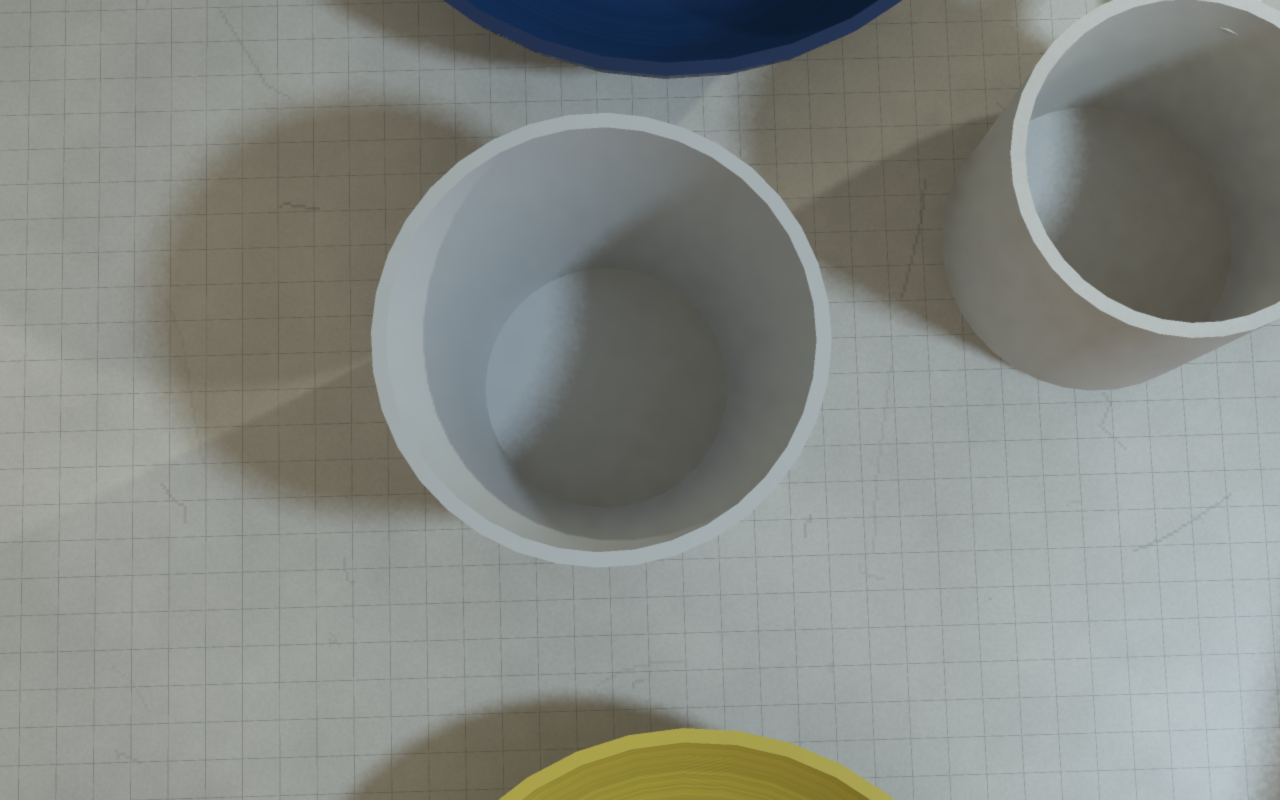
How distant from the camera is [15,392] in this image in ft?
1.394

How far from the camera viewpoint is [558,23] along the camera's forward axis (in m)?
0.415

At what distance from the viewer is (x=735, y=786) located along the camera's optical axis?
0.393 metres

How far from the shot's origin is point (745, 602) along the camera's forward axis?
1.376ft

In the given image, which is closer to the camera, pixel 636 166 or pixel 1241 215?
pixel 636 166

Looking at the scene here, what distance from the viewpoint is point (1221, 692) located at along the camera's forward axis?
0.417 m

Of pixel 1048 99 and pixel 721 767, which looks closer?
pixel 721 767

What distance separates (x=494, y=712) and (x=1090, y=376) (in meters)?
0.159

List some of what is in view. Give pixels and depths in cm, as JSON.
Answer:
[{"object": "cup", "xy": [601, 340], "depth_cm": 42.3}]

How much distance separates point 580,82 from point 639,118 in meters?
0.085

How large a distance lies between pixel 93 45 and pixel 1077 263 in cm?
24.7

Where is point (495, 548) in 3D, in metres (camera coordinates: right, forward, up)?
(-0.034, 0.421, -0.035)

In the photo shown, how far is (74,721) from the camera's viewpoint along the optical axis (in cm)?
41.5

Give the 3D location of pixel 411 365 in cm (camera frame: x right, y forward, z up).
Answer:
(-4.7, 36.4, 0.7)

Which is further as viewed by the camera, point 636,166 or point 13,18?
point 13,18

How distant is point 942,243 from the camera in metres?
0.431

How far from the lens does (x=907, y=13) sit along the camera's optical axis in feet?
1.438

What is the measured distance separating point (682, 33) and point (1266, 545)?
185mm
